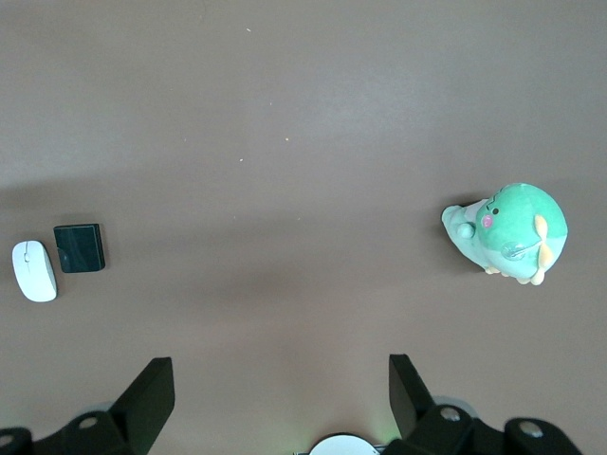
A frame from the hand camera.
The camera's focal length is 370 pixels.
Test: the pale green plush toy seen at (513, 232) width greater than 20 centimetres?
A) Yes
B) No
B)

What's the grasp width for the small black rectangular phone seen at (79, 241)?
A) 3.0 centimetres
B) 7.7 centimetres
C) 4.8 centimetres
B)

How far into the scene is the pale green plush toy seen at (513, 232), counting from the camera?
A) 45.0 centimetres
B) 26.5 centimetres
A)

